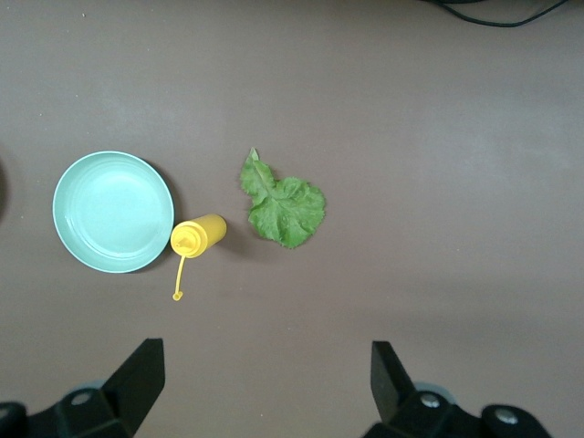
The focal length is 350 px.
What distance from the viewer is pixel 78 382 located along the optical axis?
0.628 metres

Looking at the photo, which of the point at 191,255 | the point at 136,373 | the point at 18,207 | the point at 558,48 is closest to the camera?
the point at 136,373

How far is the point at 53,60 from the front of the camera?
0.565 m

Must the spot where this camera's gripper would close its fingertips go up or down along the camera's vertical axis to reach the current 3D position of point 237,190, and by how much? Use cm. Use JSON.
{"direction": "up", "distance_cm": 11.0}

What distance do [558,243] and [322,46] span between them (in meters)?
0.503

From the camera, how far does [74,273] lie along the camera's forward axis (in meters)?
0.606

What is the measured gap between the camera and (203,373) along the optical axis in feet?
2.039

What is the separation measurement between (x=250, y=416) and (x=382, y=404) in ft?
1.926

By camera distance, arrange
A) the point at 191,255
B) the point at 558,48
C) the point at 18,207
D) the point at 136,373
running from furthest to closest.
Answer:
1. the point at 18,207
2. the point at 558,48
3. the point at 191,255
4. the point at 136,373

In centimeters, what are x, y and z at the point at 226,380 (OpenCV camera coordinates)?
(-12.0, 28.2, 62.2)

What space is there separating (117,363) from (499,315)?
672 mm

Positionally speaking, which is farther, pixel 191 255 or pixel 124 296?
pixel 124 296

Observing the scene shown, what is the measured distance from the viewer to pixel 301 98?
56.2 centimetres

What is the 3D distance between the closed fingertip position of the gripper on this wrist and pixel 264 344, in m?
0.476

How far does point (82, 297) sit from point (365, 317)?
0.492 metres

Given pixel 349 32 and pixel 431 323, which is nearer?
pixel 349 32

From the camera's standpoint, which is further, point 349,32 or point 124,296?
point 124,296

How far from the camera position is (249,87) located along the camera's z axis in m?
0.562

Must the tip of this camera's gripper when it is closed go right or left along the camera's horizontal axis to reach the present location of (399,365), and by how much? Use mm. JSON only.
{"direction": "right", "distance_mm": 48}

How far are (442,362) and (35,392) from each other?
72.8 centimetres

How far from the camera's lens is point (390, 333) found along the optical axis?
0.604 metres

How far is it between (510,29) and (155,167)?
0.603 metres

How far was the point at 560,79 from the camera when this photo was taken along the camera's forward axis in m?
0.550

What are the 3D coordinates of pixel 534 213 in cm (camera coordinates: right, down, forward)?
(39.4, -1.2, 57.5)

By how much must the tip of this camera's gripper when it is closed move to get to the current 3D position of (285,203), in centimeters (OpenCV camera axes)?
(-0.4, -8.6, 40.7)

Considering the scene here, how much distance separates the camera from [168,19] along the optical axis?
0.552 meters

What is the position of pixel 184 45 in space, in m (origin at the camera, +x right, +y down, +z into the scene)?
(-0.174, -0.278, 0.556)
